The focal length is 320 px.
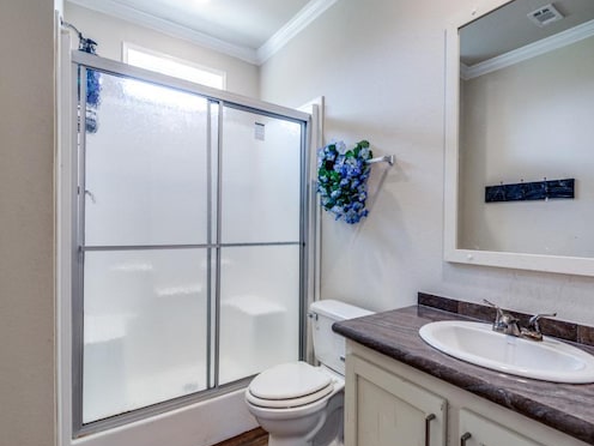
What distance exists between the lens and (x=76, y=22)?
217 cm

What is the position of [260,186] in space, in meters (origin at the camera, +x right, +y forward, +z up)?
(-0.24, 2.04, 0.23)

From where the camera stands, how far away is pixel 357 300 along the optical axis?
190 cm

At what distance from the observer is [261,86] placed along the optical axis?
296 cm

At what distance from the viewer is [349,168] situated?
1.77 meters

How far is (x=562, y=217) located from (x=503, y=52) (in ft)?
2.32

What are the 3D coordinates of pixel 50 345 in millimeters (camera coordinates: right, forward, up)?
(-982, 1218, -491)

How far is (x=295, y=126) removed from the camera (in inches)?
87.4

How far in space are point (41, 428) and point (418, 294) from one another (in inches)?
67.0

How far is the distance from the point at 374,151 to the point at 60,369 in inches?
73.4

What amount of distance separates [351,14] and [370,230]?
4.40 ft

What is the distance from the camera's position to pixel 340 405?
1.64 metres

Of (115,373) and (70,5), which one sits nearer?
(115,373)

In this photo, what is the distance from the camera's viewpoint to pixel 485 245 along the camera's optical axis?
1323 mm

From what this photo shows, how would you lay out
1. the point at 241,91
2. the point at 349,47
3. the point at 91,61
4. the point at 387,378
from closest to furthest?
the point at 387,378 < the point at 91,61 < the point at 349,47 < the point at 241,91

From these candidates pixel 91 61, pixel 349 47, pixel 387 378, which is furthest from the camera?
pixel 349 47

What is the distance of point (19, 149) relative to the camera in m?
1.17

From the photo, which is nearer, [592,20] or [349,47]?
[592,20]

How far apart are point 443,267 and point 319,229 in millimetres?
923

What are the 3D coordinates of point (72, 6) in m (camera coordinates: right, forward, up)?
(-1.54, 2.15, 1.48)

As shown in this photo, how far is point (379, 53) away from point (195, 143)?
1.15 m

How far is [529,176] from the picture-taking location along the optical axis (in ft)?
4.05

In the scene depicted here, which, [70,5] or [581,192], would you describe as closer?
[581,192]
